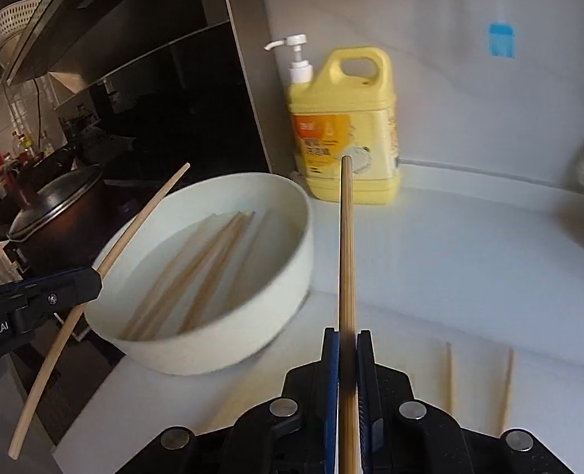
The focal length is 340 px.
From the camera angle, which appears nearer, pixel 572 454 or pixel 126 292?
pixel 572 454

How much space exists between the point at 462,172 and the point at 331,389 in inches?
17.18

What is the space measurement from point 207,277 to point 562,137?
1.568 feet

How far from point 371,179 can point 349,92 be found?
0.399 feet

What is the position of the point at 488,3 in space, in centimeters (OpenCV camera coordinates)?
(21.5, -28.8, 28.7)

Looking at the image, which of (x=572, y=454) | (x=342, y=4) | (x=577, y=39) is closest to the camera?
(x=572, y=454)

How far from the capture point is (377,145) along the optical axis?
412 mm

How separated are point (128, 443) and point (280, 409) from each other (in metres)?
0.29

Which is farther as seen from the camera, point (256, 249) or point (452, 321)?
point (256, 249)

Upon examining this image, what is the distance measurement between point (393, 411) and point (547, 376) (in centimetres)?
23.6

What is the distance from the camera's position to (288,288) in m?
0.30

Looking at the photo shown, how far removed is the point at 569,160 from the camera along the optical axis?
1.088 feet

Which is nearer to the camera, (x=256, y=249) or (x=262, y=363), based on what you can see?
(x=262, y=363)

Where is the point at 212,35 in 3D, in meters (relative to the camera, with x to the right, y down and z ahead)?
(-0.128, -0.297, 0.436)

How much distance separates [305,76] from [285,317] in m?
0.30

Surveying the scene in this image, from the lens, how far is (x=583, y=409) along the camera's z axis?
0.17 meters

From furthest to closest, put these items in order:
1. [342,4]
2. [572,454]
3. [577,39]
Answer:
[342,4]
[577,39]
[572,454]

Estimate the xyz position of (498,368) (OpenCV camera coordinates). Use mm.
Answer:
(166, 107, 228)

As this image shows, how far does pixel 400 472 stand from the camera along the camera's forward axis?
5.7 centimetres

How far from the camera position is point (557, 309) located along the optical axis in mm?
259

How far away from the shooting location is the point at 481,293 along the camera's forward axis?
0.998 feet

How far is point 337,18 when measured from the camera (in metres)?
0.41

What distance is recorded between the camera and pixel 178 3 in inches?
16.79
